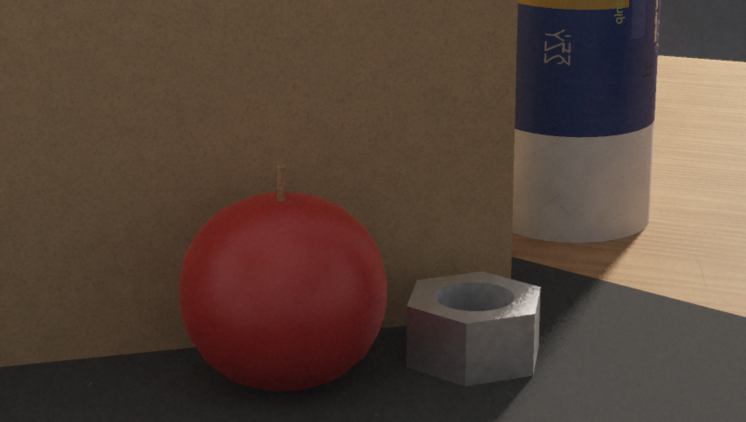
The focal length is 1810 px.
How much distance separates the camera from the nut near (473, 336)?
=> 531 millimetres
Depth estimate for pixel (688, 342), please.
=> 568 millimetres
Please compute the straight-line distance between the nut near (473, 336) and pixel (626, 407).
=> 49 millimetres
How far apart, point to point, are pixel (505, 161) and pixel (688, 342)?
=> 81 millimetres
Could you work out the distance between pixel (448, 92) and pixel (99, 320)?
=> 128 millimetres
